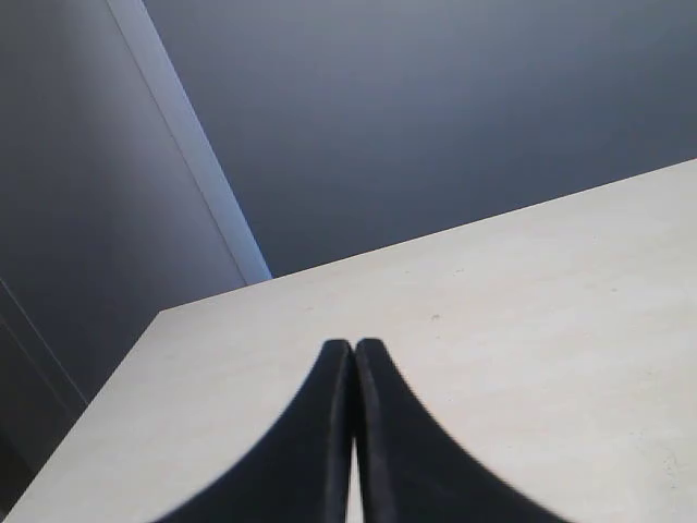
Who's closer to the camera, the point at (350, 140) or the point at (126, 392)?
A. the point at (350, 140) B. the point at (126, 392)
B
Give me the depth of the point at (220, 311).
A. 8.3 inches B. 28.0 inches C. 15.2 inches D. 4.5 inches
B
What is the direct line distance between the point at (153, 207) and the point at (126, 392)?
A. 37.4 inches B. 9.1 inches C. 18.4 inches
C
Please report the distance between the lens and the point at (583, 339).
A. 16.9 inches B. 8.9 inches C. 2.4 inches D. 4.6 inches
A
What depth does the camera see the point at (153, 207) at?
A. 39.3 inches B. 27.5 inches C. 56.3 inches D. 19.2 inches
A
